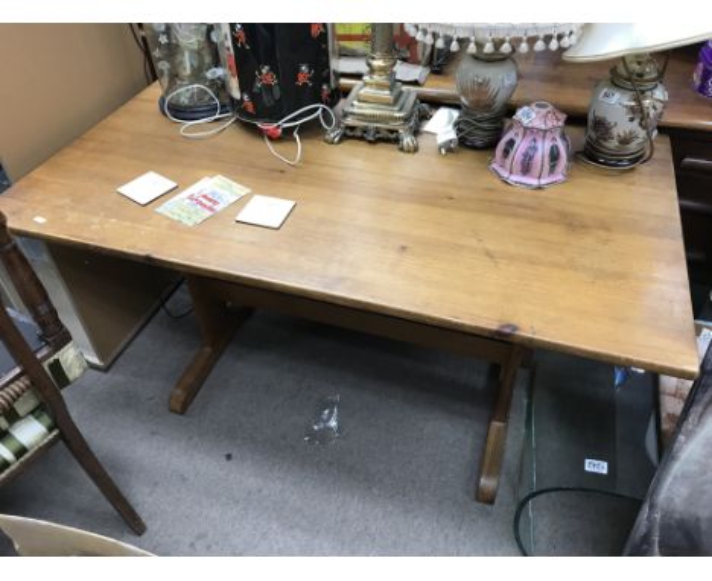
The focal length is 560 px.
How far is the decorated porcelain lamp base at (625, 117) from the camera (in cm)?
109.2
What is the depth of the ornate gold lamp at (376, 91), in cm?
124.3
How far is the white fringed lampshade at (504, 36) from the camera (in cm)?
93.7
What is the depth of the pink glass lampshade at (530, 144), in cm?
109.7
